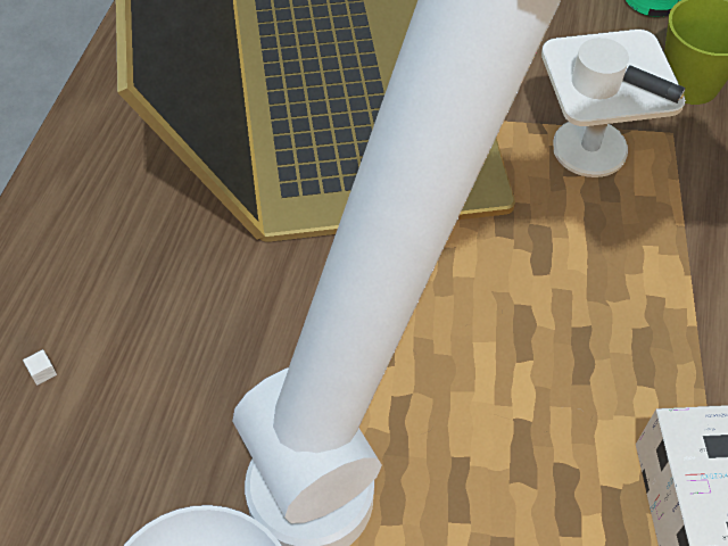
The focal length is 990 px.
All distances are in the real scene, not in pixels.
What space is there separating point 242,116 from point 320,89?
0.087m

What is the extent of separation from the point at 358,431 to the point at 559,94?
1.187ft

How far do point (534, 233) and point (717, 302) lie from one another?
165 mm

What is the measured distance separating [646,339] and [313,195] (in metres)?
0.312

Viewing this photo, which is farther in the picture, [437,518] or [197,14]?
[197,14]

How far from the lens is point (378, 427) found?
0.771 metres

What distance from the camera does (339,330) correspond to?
1.739 ft

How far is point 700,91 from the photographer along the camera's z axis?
950 millimetres

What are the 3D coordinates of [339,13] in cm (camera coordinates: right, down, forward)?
(-2.5, -26.6, 101.4)

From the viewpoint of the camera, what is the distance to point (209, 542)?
70.0cm

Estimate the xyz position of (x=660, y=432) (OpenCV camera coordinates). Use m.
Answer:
(0.211, 0.114, 0.706)

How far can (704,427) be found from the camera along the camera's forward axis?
0.705 metres

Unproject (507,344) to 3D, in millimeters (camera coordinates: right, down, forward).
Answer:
(118, 58, 814)

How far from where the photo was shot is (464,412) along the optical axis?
0.779m

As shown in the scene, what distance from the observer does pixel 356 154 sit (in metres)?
0.910

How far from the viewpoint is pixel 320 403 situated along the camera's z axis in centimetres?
57.6

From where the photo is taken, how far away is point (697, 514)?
2.193ft

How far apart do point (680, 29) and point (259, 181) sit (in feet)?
1.433

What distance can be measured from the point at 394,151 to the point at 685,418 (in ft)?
1.237
